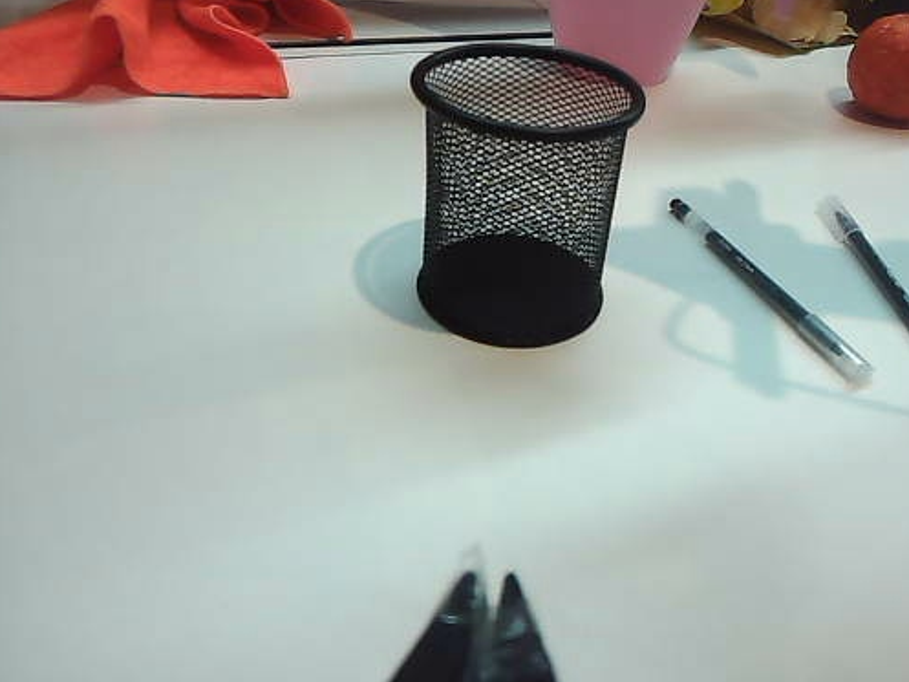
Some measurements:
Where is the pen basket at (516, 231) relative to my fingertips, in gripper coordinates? Left 1.2 cm, then down 6.1 cm, then forward 22.2 cm
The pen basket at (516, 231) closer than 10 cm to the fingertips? No
